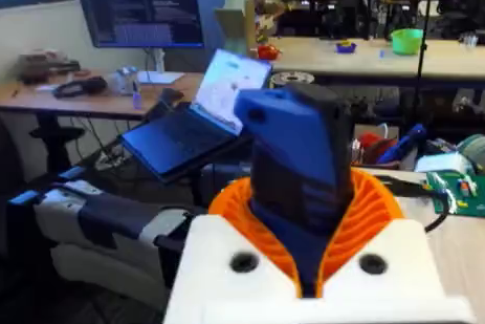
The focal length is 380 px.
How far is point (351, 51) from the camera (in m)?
2.54
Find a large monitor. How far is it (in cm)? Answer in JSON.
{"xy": [139, 2], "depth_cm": 178.2}
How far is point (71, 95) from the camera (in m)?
1.73
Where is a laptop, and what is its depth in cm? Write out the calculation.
Pixel: (172, 144)
Edges: (147, 166), (264, 62)
Size in pixels = √((264 - 147)² + (166 - 62)²) = 157 px
Physical size ≈ 42.3 cm
Depth = focal length × physical size / size in pixels = 380 × 42.3 / 157 = 102.4 cm
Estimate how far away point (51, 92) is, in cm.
177.4
